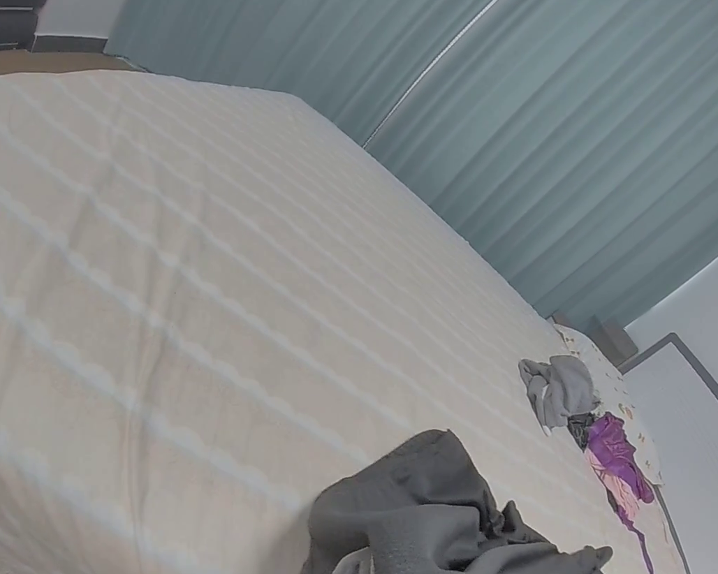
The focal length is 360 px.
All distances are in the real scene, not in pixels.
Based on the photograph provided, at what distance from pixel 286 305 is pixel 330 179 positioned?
52.3cm

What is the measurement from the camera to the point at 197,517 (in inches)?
7.55

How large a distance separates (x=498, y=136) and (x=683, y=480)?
1.62 meters

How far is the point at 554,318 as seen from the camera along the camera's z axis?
184.0cm

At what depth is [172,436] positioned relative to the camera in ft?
0.73

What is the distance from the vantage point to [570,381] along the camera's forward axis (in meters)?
0.70

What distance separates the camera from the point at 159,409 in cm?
23.3

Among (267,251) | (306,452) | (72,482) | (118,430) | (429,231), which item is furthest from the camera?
(429,231)

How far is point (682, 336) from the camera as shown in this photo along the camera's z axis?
53.65 inches

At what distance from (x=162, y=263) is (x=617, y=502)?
1.00 meters

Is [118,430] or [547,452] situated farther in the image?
[547,452]

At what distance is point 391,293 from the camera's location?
2.008ft

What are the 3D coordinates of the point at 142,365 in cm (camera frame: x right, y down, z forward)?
(-16.6, 5.3, 24.9)

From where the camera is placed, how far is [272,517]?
0.22m

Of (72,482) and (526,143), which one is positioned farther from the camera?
(526,143)

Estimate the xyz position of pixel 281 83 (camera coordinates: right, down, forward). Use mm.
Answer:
(-369, -972, 1654)

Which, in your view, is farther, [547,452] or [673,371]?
[673,371]

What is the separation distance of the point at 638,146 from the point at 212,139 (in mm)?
1773

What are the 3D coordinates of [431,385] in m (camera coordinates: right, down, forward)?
(0.101, 0.135, 0.486)

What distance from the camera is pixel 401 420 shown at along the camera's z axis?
15.41 inches

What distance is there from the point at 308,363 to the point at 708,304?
202.1 centimetres

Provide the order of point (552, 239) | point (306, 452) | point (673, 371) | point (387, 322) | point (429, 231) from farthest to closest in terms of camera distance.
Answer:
1. point (552, 239)
2. point (673, 371)
3. point (429, 231)
4. point (387, 322)
5. point (306, 452)

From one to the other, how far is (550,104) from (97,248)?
175.8cm
